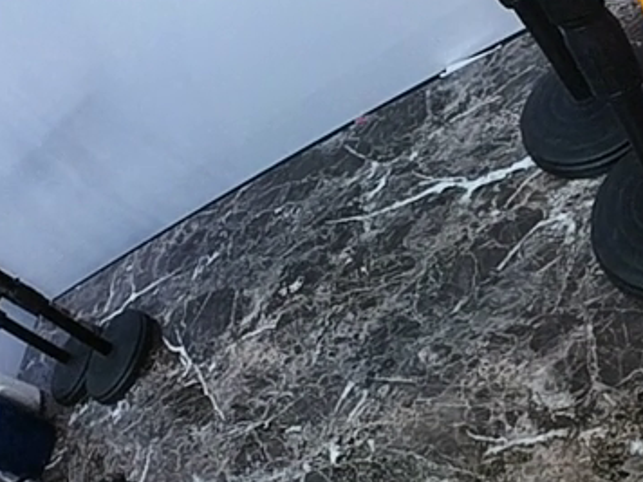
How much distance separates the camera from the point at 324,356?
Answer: 45 centimeters
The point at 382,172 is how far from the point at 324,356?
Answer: 17 centimeters
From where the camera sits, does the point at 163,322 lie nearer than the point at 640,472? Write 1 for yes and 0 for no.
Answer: 0
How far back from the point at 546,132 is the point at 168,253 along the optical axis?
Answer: 35 centimeters
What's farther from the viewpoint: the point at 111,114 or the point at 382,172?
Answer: the point at 111,114
